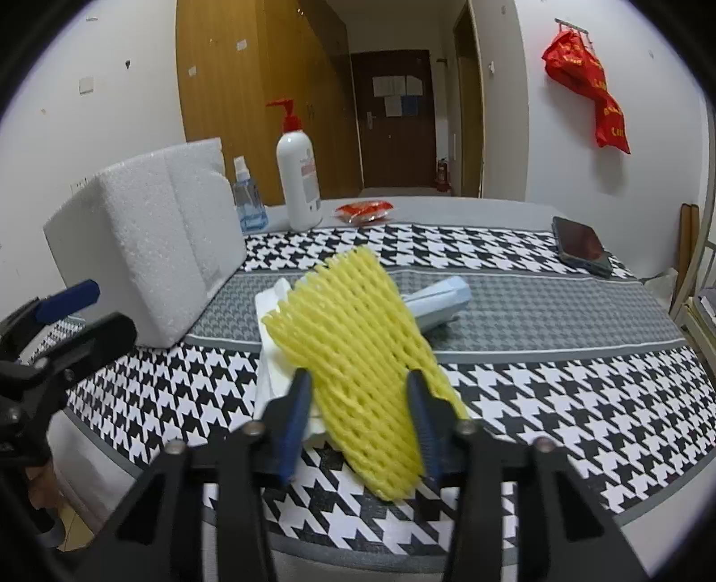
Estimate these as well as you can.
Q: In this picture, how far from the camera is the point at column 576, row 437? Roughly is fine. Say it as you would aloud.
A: Eleven centimetres.
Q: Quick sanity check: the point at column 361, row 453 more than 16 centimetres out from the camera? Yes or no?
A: No.
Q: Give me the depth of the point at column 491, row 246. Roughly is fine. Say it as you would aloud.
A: Thirty centimetres.
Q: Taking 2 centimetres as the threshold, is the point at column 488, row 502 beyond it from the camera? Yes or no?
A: Yes.
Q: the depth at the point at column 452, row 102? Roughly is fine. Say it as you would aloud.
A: Two hundred thirty-four centimetres.
